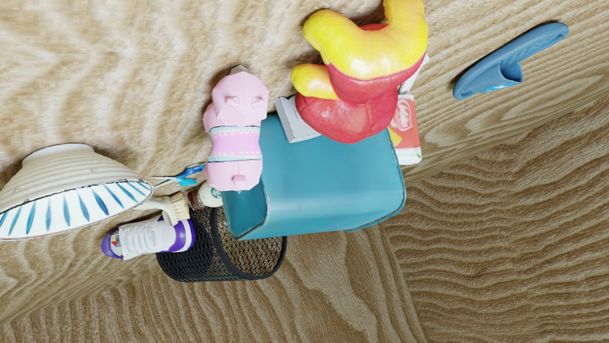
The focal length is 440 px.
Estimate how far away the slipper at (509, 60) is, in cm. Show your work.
Opposite edges: (453, 97), (568, 30)
Real size across the line of sight ≈ 22.7 cm
Size in pixels = √((568 - 453)² + (97 - 30)²) = 133 px
Distance from the camera = focal length × real size / size in pixels = 440 × 22.7 / 133 = 75.1 cm
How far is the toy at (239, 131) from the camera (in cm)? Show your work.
Opposite edges: (239, 71), (229, 191)
Real size across the line of sight ≈ 13.4 cm
Size in pixels = √((239 - 229)² + (191 - 71)²) = 120 px
Distance from the camera = focal length × real size / size in pixels = 440 × 13.4 / 120 = 49.1 cm
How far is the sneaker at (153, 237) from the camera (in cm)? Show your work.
Opposite edges: (101, 244), (194, 230)
Real size across the line of sight ≈ 19.7 cm
Size in pixels = √((194 - 101)² + (244 - 230)²) = 94 px
Distance from the camera = focal length × real size / size in pixels = 440 × 19.7 / 94 = 92.2 cm
